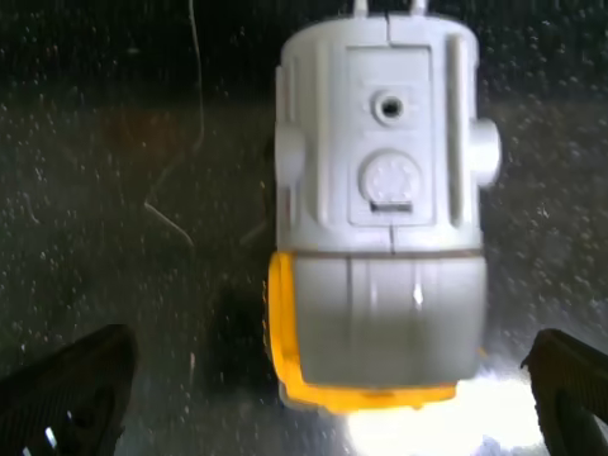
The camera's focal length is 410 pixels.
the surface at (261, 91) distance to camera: 15 centimeters.
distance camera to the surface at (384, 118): 8 centimeters.
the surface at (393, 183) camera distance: 8 centimeters.
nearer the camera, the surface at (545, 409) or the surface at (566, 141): The surface at (545, 409).
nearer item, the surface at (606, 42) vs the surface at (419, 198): The surface at (419, 198).
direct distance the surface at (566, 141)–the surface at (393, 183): 11 centimeters.
